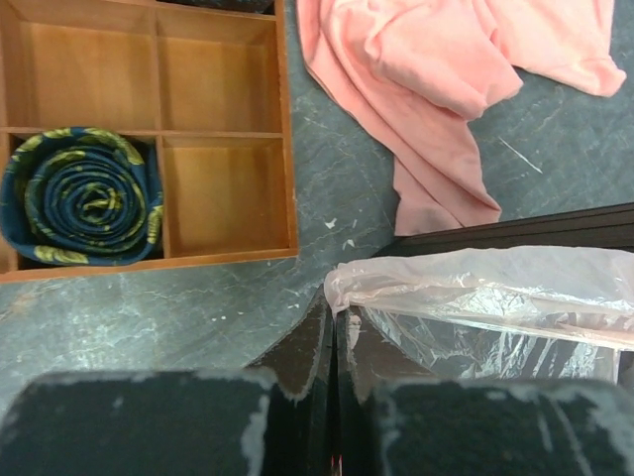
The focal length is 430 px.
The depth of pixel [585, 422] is 30 mm.
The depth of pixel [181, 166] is 329 mm.
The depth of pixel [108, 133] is 263 mm.
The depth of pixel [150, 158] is 280 mm.
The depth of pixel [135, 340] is 322 mm.
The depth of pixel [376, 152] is 387 mm.
